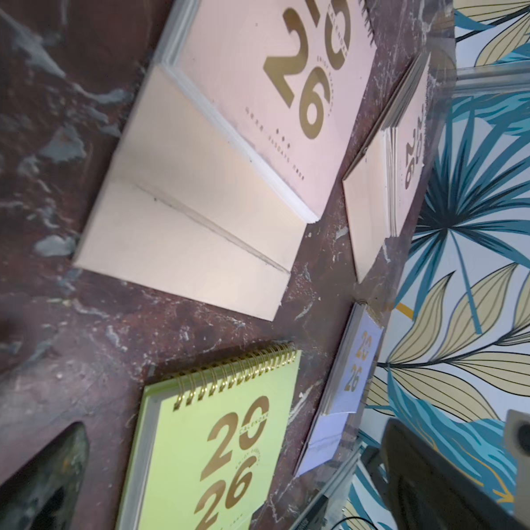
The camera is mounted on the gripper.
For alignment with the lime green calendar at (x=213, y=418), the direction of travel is left.
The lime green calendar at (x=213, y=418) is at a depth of 6.8 inches.
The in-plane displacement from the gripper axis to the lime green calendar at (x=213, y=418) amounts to 0.5 inches to the left and 2.6 inches down.
